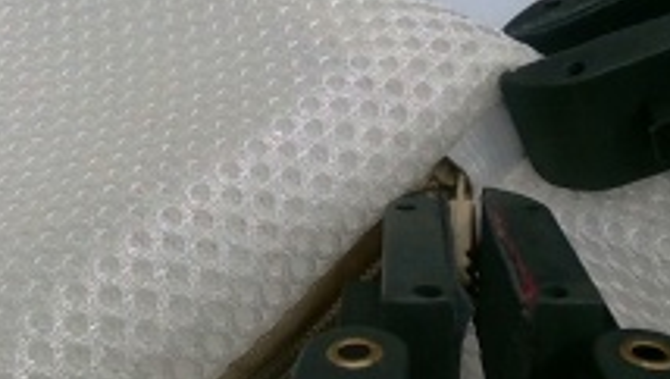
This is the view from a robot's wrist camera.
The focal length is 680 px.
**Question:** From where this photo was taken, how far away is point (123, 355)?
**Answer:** 0.087 meters

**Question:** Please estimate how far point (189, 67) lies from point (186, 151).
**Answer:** 0.019 meters

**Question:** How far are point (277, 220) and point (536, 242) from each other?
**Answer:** 0.034 meters

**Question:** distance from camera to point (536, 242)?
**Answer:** 0.077 meters

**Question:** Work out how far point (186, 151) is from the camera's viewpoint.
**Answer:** 0.121 meters

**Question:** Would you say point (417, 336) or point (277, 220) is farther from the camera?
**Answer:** Point (277, 220)

